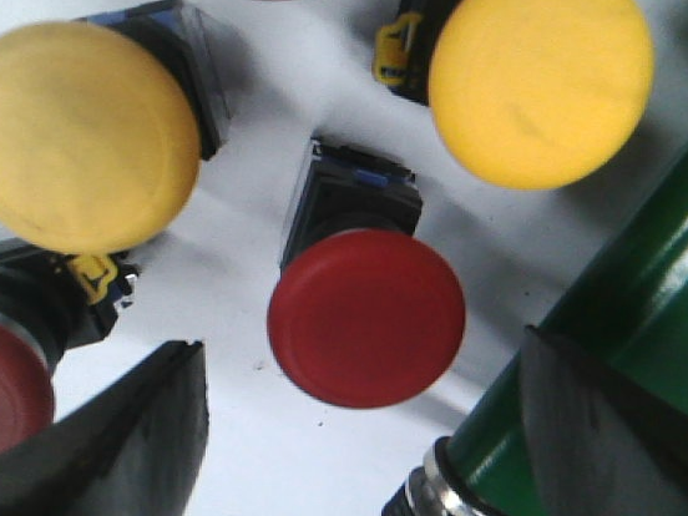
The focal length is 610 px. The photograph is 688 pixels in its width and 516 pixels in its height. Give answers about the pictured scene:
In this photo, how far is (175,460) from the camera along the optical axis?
3.98 inches

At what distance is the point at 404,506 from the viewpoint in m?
0.16

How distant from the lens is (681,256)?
12.5 centimetres

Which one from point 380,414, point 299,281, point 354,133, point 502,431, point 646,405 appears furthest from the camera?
point 380,414

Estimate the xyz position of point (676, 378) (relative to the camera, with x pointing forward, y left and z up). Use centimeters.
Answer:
(13.5, -7.3, -2.6)

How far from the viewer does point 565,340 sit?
12.6cm

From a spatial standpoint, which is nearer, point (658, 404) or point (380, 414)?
point (658, 404)

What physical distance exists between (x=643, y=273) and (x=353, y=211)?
66 mm

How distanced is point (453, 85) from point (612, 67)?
27 mm

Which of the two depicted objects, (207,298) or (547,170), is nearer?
(547,170)

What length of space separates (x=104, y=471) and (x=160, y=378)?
2.2 centimetres

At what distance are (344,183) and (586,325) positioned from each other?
64 millimetres

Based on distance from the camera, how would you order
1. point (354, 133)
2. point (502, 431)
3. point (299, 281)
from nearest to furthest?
point (299, 281) < point (502, 431) < point (354, 133)

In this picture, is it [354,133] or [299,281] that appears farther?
[354,133]

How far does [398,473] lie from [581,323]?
0.12 meters

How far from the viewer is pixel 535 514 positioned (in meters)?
0.15

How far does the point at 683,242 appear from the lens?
125 millimetres

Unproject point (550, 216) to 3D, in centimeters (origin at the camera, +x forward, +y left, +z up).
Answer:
(19.3, -6.5, 1.3)

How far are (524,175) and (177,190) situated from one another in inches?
2.38

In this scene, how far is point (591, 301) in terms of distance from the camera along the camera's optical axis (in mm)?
134

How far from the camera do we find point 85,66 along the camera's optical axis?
95mm

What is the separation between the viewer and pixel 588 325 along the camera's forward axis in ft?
0.44

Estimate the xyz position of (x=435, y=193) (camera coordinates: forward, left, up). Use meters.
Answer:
(0.189, -0.028, 0.020)
